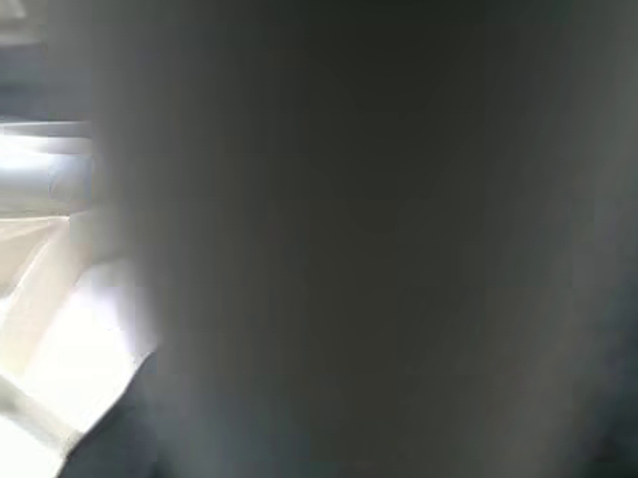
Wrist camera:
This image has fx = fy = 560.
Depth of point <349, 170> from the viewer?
~50 millimetres

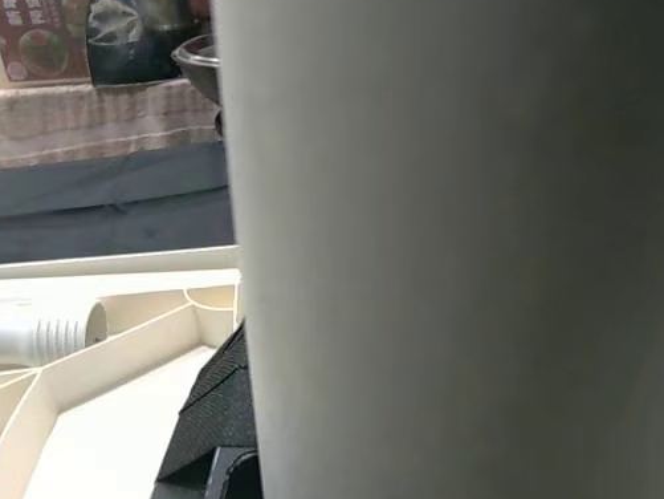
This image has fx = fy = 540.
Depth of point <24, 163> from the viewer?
~988 millimetres

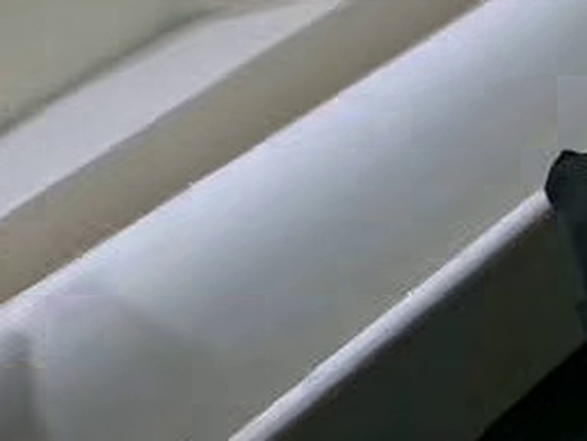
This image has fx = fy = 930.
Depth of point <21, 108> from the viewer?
~187 millimetres

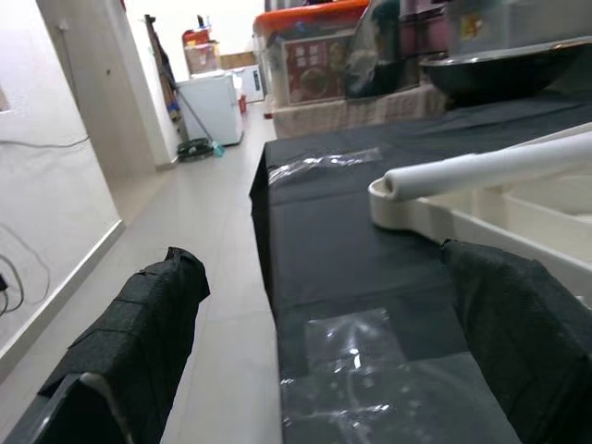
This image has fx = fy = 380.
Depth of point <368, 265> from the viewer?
~298 millimetres

